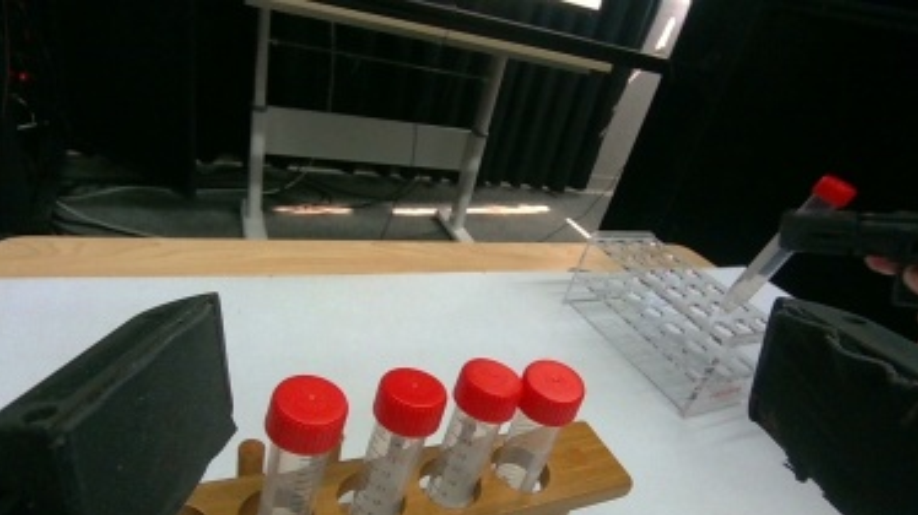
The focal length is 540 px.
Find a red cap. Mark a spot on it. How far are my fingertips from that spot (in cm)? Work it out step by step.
Where the fingertips would meet: pixel (484, 331), depth: about 11.4 cm
Red cap: pixel (308, 410), depth: about 14.1 cm
Ahead = object depth - fingertip depth = 14.1 - 11.4 = 2.7 cm
Right of the fingertips: about -4.4 cm
Down from the fingertips: about 2.3 cm
Straight-line distance = sqrt(ahead^2 + right^2 + down^2) = sqrt(2.7^2 + (-4.4)^2 + 2.3^2) = 5.7 cm
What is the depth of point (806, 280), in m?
1.151
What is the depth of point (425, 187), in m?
2.372
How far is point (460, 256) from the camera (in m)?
0.580
